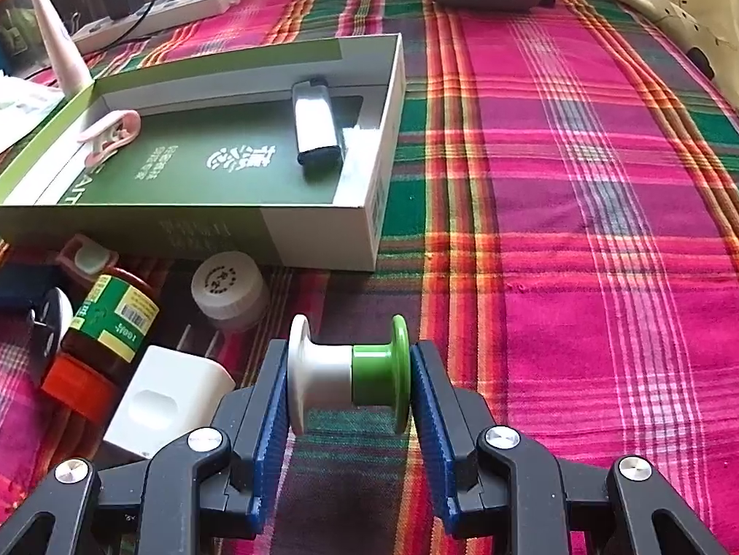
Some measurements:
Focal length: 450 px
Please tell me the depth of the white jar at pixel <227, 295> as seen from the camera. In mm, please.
157 mm

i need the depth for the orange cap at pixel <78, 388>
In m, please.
0.130 m

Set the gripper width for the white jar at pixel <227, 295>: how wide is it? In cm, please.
2.6 cm

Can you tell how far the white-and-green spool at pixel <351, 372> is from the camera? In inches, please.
4.3 in

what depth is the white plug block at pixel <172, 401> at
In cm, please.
12.9 cm

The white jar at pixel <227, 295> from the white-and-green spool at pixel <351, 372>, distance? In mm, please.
66 mm

